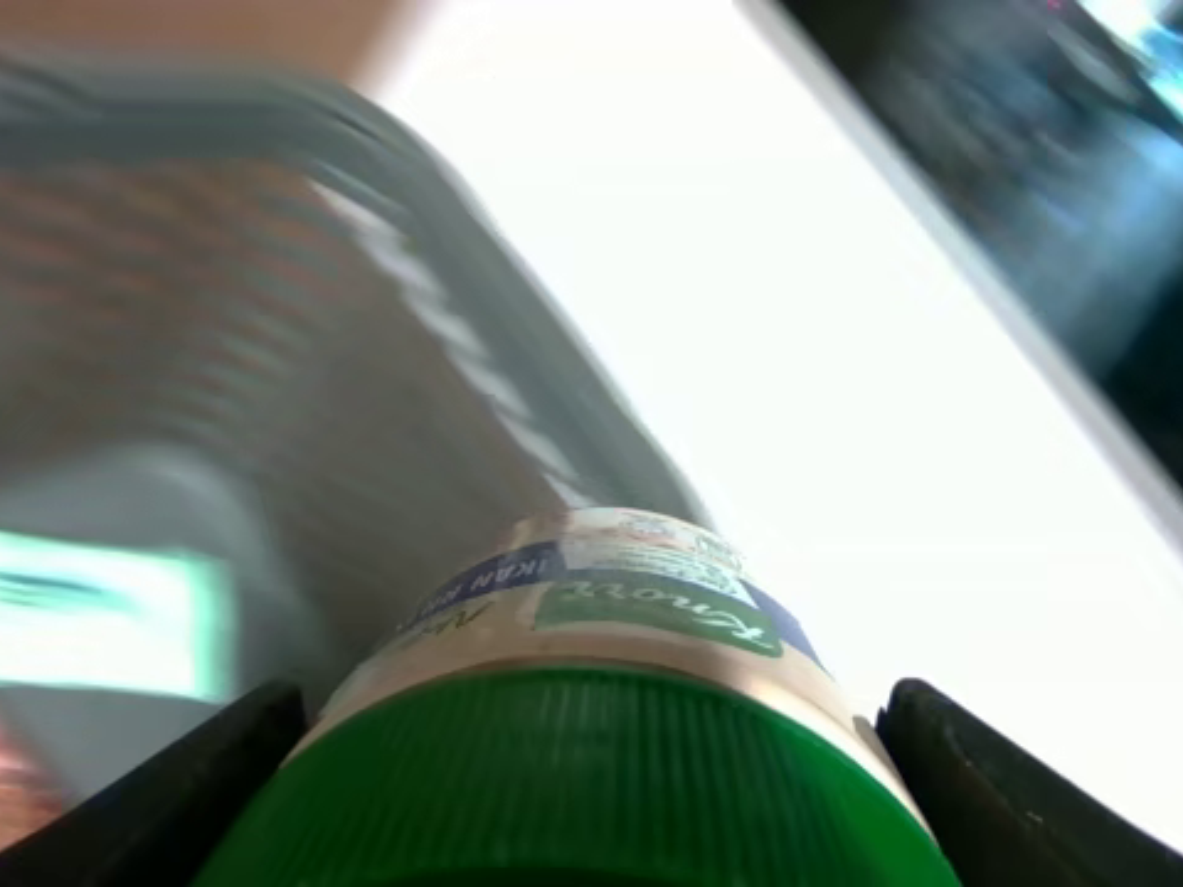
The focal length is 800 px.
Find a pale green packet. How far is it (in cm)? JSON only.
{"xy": [35, 612], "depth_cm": 38.4}
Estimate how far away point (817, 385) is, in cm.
58.4
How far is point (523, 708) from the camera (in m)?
0.067
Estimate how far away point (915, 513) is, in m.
0.581
